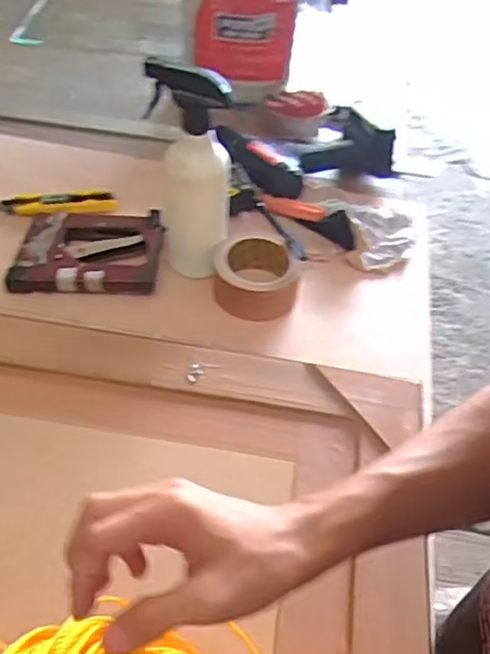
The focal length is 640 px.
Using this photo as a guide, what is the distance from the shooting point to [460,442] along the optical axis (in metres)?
0.362

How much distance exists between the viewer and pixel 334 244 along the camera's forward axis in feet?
2.665

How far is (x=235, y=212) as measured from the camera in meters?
0.851

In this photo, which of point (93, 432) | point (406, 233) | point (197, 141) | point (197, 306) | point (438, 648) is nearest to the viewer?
point (438, 648)

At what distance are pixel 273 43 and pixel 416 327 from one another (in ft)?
1.800

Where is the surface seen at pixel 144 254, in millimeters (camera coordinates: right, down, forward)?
(-121, -86, 776)

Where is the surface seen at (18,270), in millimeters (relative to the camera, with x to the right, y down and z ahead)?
(-260, -64, 741)

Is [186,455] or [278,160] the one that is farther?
[278,160]

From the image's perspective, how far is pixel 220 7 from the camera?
0.961m

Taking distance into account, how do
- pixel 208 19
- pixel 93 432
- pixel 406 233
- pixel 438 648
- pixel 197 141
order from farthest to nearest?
pixel 208 19 → pixel 406 233 → pixel 197 141 → pixel 93 432 → pixel 438 648

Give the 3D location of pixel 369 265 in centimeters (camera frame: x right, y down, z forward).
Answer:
(15.7, -7.7, 80.2)

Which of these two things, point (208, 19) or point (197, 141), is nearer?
point (197, 141)

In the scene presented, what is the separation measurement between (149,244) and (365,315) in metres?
0.277

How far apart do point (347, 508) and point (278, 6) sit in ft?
2.709

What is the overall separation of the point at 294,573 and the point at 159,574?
9.1 cm

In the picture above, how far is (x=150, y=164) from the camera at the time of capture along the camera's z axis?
3.035 feet

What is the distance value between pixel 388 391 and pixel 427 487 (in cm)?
27.3

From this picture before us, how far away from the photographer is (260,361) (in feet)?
2.124

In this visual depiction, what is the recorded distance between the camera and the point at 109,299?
2.370ft

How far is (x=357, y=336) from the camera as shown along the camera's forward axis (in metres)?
0.743

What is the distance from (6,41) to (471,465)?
1.148m

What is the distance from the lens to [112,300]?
2.369 ft

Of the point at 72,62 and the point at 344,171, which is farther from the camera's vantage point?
the point at 72,62
